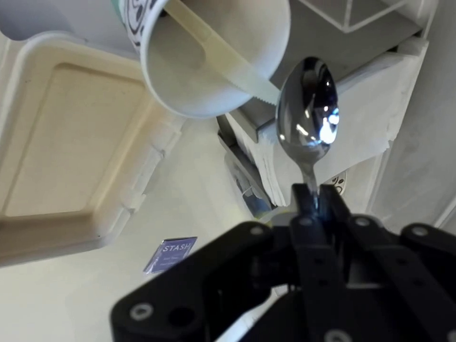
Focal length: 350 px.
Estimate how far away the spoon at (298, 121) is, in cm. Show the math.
Real size ≈ 3.3 cm
Edge pixels: (275, 120), (337, 124)
Apparent size = √((337 - 275)² + (124 - 120)²) = 62 px
Depth = focal length · real size / apparent size = 350 · 3.3 / 62 = 18.6 cm
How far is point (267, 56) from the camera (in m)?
0.215
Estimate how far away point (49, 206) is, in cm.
35.5
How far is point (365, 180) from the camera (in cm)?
52.0
